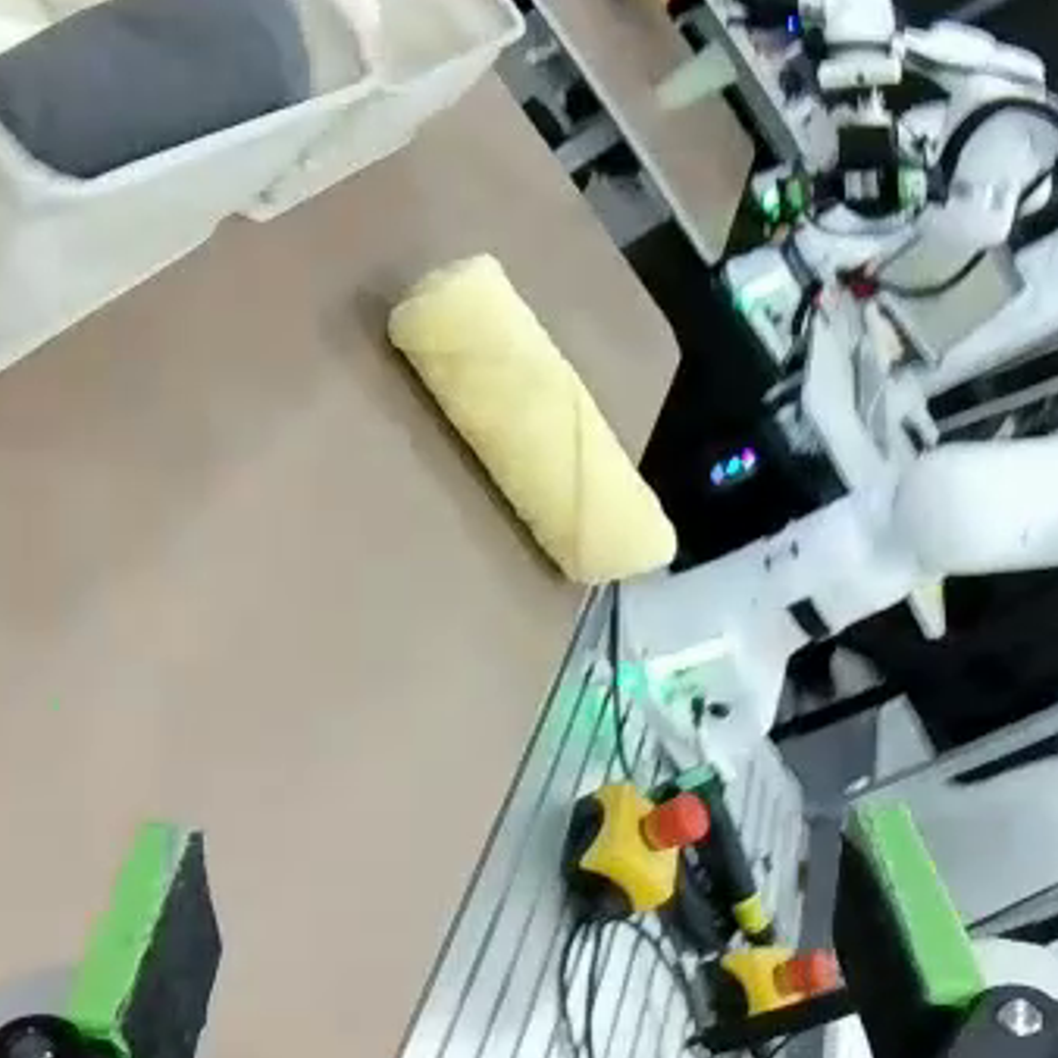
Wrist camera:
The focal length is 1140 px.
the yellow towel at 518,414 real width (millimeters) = 82
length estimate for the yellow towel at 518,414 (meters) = 0.22
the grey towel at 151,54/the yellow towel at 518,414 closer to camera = grey towel
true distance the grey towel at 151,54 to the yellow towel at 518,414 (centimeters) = 35
